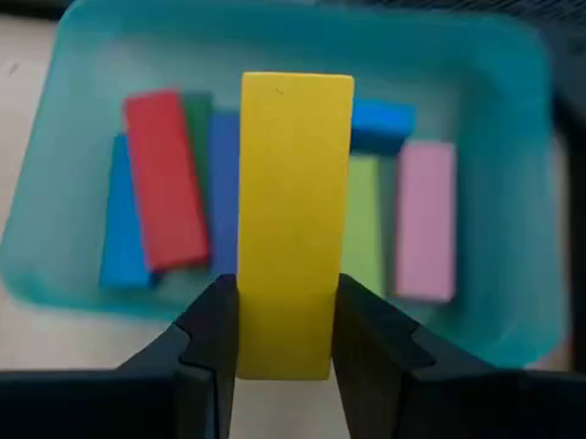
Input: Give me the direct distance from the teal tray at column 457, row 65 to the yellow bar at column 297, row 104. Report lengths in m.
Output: 0.130 metres
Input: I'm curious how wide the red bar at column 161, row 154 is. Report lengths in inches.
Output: 1.0 inches
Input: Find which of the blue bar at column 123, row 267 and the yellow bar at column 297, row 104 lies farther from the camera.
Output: The blue bar
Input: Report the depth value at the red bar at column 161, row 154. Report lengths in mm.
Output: 164 millimetres
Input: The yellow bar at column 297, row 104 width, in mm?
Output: 23 millimetres
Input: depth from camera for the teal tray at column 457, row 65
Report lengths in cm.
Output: 17.4 centimetres
